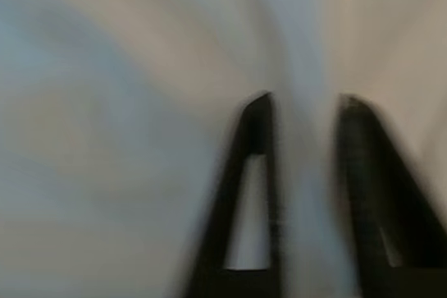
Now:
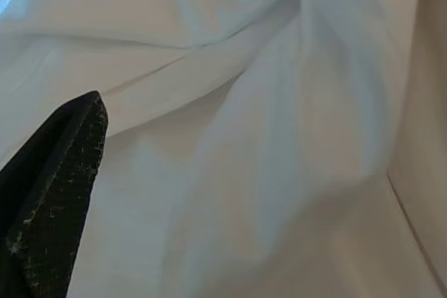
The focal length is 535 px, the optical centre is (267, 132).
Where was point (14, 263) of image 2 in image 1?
on the gripper
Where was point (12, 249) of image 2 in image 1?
on the gripper
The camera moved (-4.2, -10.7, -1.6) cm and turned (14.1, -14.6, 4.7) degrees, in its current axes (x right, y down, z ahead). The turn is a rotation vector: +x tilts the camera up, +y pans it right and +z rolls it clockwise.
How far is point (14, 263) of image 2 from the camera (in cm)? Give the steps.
Same point in image 1: it moves with the camera, so can't triangulate
Depth ≈ 7.6 cm
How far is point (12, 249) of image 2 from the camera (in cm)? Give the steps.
Same point in image 1: it moves with the camera, so can't triangulate
Depth ≈ 7.6 cm
